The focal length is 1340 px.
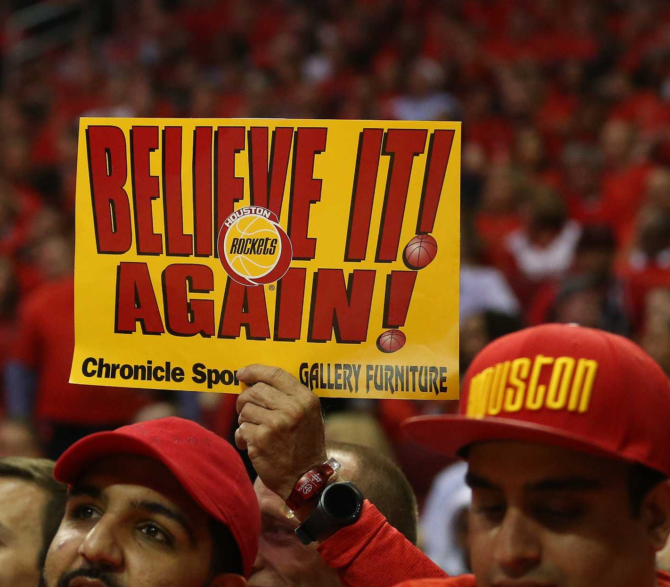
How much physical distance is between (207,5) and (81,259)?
40.7 ft

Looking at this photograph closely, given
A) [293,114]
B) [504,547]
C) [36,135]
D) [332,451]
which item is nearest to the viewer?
[504,547]

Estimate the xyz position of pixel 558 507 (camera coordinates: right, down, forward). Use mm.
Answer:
(265, 253, 1589)

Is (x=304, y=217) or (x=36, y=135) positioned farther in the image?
(x=36, y=135)

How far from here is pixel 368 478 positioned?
95.5 inches

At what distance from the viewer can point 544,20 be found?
11766mm

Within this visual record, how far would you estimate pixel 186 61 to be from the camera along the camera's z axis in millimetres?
13259

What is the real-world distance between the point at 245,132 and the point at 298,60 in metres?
9.88

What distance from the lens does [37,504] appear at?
283 centimetres

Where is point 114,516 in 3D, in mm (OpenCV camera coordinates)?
(-328, 330, 1968)

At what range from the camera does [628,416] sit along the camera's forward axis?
1599mm

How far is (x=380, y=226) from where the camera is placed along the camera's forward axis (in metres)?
2.23

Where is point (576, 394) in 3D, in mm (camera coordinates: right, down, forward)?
(287, 120, 1595)

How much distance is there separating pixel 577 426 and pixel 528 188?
6.84 metres

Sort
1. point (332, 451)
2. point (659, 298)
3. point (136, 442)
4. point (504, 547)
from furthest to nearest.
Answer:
point (659, 298)
point (332, 451)
point (136, 442)
point (504, 547)

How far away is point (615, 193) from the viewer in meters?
8.30

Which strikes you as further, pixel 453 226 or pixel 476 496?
pixel 453 226

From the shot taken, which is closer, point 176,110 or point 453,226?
point 453,226

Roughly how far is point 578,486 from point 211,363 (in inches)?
32.5

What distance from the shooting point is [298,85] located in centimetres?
1125

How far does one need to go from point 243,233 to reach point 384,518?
534 mm

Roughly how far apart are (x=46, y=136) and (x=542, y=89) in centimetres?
478

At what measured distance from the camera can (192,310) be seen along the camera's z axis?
2.27m
